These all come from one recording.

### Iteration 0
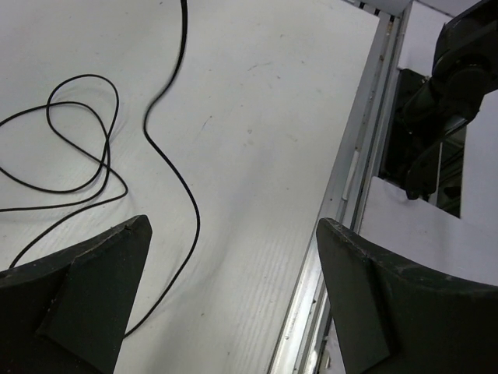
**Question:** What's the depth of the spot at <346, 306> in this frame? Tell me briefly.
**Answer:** Somewhere near 108 mm.

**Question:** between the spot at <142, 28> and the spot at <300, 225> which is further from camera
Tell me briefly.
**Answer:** It's the spot at <142, 28>.

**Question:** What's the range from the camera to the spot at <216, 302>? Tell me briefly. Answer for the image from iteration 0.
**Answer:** It's 273 mm away.

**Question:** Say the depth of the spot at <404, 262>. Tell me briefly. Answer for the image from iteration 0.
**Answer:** Roughly 90 mm.


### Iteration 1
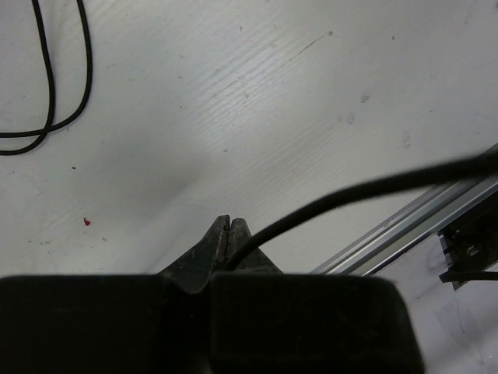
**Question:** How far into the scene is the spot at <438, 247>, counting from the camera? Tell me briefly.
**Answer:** 285 mm.

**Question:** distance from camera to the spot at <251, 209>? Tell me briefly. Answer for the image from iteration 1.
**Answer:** Maybe 214 mm.

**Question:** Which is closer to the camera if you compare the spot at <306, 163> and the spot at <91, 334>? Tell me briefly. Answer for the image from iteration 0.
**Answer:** The spot at <91, 334>, I think.


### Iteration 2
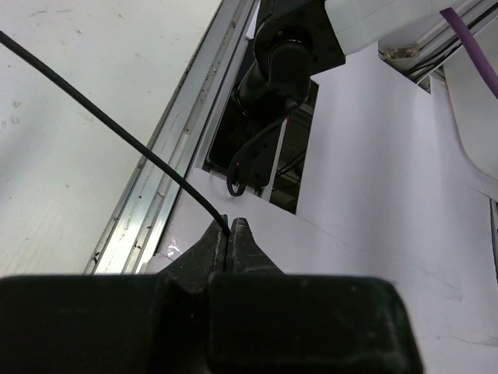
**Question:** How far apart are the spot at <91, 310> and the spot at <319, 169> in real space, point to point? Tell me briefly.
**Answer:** Around 365 mm, point to point.

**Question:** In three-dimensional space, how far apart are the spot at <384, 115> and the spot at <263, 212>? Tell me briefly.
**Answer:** Estimated: 292 mm.


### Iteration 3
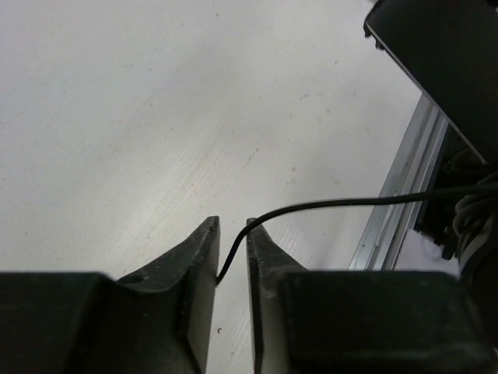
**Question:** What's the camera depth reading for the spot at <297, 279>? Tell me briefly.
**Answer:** 35 mm or so.


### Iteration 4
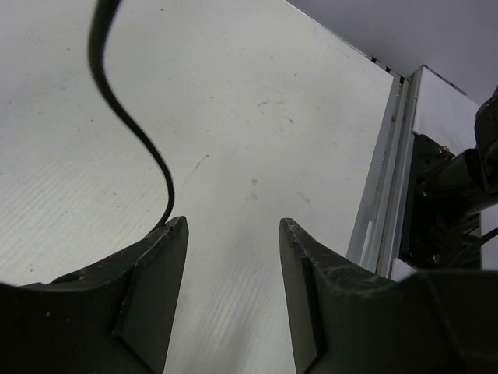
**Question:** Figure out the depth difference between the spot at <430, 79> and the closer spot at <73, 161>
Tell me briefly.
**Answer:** Around 287 mm deeper.

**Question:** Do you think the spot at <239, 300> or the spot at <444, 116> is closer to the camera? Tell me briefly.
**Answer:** The spot at <239, 300> sits closer.

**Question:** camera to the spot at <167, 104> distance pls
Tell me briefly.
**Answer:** Its depth is about 285 mm.

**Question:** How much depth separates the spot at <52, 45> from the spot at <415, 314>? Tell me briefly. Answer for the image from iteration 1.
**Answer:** My estimate is 190 mm.

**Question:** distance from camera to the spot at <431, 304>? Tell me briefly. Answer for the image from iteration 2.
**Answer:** 381 mm from the camera.

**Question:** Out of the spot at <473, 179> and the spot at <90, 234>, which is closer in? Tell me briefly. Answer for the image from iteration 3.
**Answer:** The spot at <90, 234> is closer to the camera.

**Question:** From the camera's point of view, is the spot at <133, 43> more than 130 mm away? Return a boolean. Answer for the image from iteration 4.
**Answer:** True

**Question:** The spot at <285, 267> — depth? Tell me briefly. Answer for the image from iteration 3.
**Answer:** Approximately 84 mm.

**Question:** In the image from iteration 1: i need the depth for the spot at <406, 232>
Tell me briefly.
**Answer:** That's 277 mm.

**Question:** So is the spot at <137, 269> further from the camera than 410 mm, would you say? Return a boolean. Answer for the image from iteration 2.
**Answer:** False

